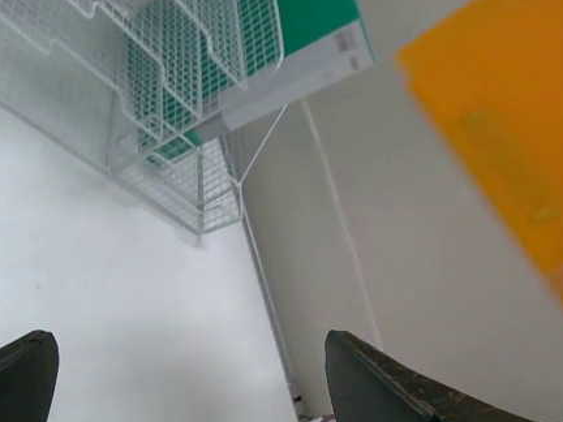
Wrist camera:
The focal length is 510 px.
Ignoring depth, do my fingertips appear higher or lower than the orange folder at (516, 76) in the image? Lower.
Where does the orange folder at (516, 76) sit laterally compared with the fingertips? 23.4 centimeters right.
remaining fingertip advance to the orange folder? 27.3 centimeters.
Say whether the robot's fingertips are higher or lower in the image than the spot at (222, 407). Higher.
